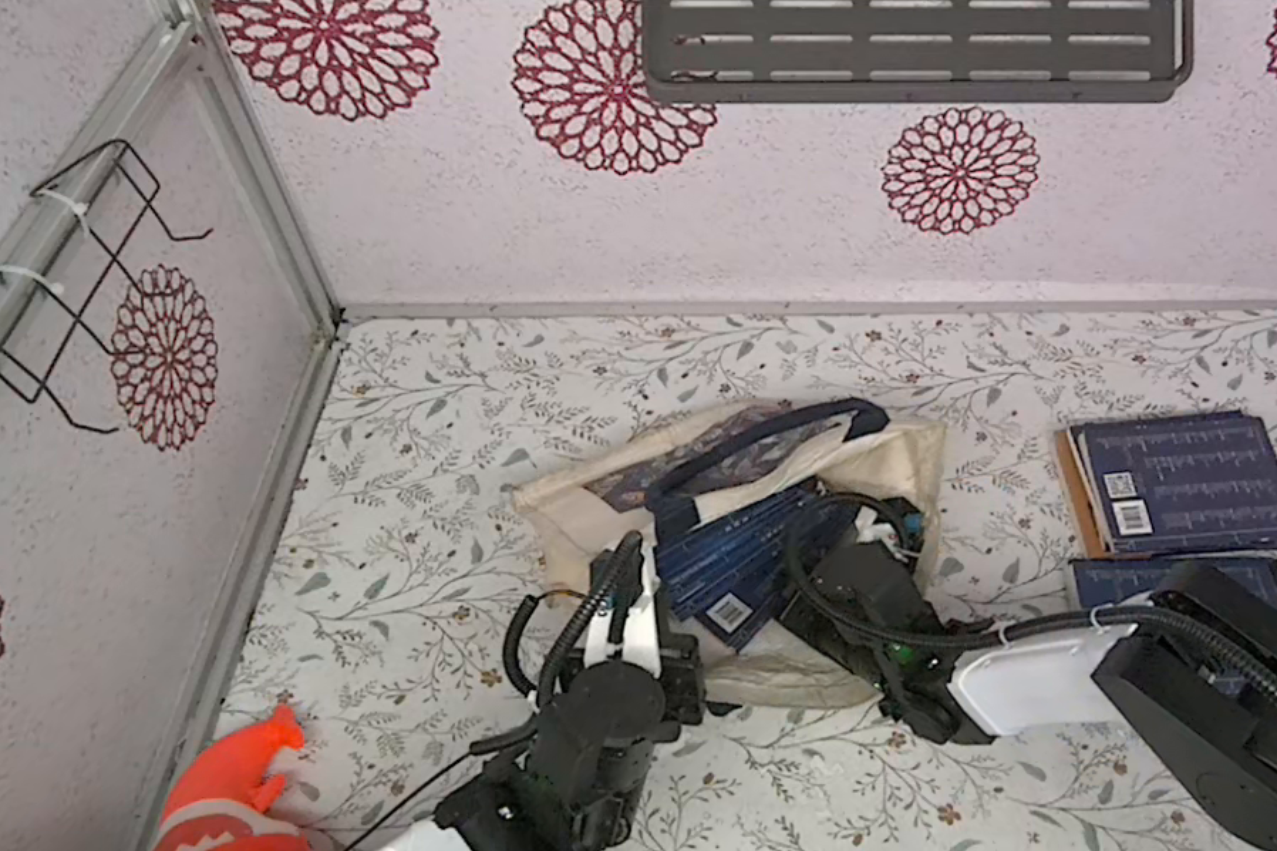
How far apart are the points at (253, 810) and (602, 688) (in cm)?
38.9
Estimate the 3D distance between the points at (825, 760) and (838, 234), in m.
0.59
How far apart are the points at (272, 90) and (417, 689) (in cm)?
60.5
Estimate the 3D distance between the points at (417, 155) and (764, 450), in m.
0.50
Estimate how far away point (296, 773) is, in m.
0.90
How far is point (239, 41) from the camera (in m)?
1.01
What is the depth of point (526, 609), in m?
0.67
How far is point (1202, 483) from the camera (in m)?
1.02
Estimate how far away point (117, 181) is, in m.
0.85
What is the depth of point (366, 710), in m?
0.93
